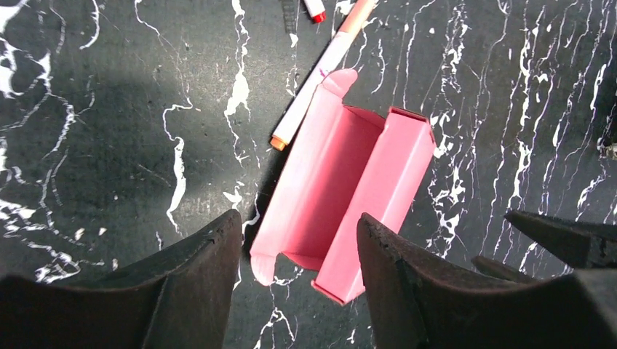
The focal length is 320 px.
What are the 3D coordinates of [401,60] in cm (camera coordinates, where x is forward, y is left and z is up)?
(24.9, -7.9, 9.3)

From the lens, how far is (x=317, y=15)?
20.7 centimetres

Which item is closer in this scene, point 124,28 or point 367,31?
point 124,28

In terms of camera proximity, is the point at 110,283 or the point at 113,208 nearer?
the point at 110,283

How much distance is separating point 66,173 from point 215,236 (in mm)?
127

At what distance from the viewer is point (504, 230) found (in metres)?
0.362

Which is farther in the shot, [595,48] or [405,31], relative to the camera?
[595,48]

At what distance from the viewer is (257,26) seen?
199 mm

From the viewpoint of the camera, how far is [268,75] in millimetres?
209

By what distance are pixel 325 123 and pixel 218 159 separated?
0.080 m

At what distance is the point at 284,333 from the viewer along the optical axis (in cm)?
26.5

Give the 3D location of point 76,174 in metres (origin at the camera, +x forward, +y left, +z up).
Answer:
(0.178, 0.129, 0.002)

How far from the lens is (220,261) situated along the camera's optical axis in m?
0.111

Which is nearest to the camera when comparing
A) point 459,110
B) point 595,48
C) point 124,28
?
point 124,28

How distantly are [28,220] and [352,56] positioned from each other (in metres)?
0.228

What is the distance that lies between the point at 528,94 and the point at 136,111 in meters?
0.363

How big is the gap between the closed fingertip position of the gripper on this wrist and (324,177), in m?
0.090

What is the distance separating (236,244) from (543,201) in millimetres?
405

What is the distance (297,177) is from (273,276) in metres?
0.079

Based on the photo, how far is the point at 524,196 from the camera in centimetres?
36.3

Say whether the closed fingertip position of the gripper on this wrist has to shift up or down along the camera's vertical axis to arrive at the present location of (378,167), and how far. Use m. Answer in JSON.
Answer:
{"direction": "up", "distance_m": 0.024}

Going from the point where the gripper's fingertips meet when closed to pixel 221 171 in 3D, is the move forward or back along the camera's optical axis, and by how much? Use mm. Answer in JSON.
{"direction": "forward", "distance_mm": 62}

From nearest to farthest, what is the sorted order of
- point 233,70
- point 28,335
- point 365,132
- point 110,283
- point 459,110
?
point 28,335
point 110,283
point 233,70
point 365,132
point 459,110

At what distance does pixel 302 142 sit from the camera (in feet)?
0.727

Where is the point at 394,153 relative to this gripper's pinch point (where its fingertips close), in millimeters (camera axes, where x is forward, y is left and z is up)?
(47, -60, 32)

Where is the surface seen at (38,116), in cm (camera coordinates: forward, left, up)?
(16.5, 14.0, 3.2)

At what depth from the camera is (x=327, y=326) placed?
0.284 meters
